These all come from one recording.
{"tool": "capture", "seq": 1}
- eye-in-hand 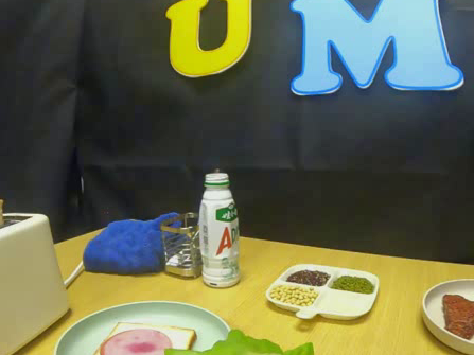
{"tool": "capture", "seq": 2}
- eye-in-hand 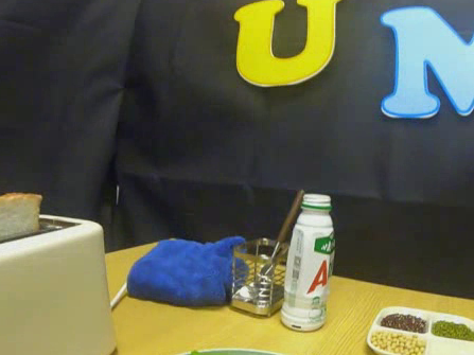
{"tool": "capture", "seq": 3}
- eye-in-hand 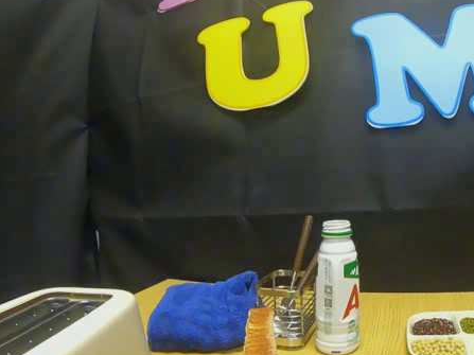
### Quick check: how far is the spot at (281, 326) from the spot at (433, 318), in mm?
251 millimetres

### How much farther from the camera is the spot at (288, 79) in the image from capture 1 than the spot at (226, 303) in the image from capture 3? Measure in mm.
247 millimetres

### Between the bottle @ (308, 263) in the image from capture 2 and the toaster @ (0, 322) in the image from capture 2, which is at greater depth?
The bottle

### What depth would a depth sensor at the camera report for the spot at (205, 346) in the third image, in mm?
439 millimetres

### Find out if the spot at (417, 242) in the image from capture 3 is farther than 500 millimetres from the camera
Yes

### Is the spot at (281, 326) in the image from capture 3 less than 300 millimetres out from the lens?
No

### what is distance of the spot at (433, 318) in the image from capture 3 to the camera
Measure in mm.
445 millimetres

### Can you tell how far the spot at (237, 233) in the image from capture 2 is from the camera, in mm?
830 millimetres

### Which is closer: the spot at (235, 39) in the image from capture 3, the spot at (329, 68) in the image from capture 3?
The spot at (329, 68) in the image from capture 3

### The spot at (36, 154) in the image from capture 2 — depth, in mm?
915 millimetres

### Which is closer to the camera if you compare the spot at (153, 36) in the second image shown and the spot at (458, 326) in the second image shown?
The spot at (458, 326) in the second image shown

